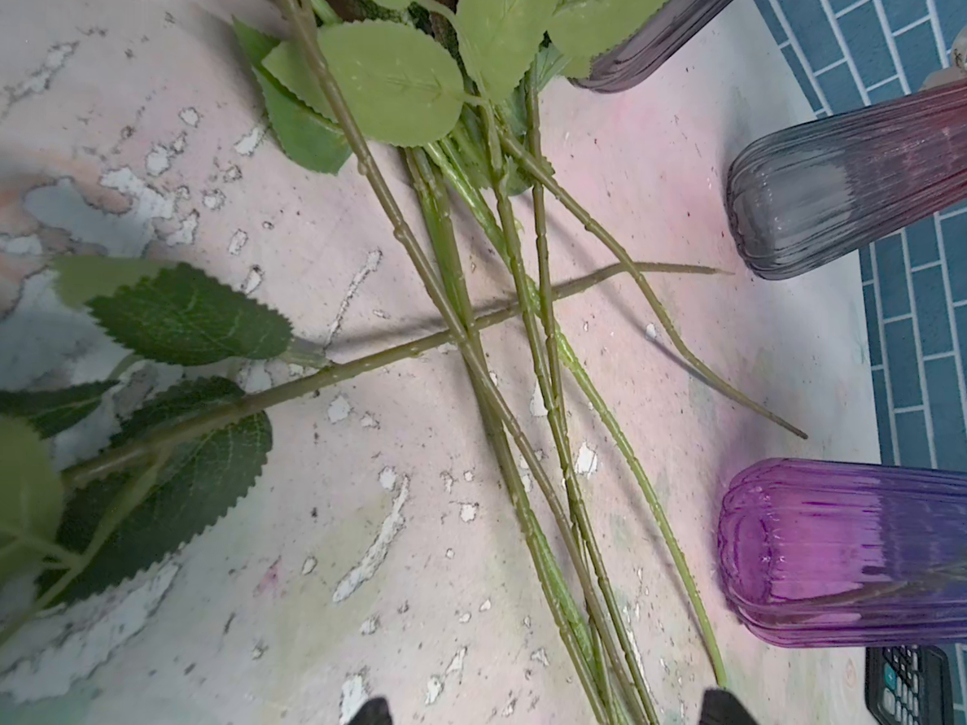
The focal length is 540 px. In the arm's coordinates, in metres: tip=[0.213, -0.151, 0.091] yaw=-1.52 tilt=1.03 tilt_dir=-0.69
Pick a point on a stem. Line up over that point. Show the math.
Stem: pixel (520, 154)
Going straight down, the gripper lands at: (303, 651)
Offset right in the picture ≈ 0.047 m
Offset up in the picture ≈ 0.151 m
Picture right, in the arm's axes = (cos(yaw), sin(yaw)) = (cos(-1.52), sin(-1.52)) = (0.051, -0.999)
Picture up, in the arm's axes = (-sin(yaw), cos(yaw)) = (0.999, 0.051)
Move = offset right * picture right + offset up * picture up = 0.047 * (0.051, -0.999) + 0.151 * (0.999, 0.051) = (0.153, -0.039) m
Target = tip + move = (0.213, -0.151) + (0.153, -0.039) = (0.366, -0.190) m
Length of the move = sqrt(0.153^2 + (-0.039)^2) = 0.158 m
Lined up already (within 0.02 m)? 0.158 >= 0.02, so no
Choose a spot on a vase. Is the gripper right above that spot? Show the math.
Vase: pixel (835, 181)
Going straight down, the gripper lands at: (303, 651)
Offset right in the picture ≈ 0.307 m
Offset up in the picture ≈ 0.245 m
Picture right, in the arm's axes = (cos(yaw), sin(yaw)) = (cos(-1.52), sin(-1.52)) = (0.051, -0.999)
Picture up, in the arm's axes = (-sin(yaw), cos(yaw)) = (0.999, 0.051)
Move = offset right * picture right + offset up * picture up = 0.307 * (0.051, -0.999) + 0.245 * (0.999, 0.051) = (0.260, -0.294) m
Target = tip + move = (0.213, -0.151) + (0.260, -0.294) = (0.473, -0.445) m
Length of the move = sqrt(0.260^2 + (-0.294)^2) = 0.392 m
Lined up (within 0.02 m)? 0.392 >= 0.02, so no
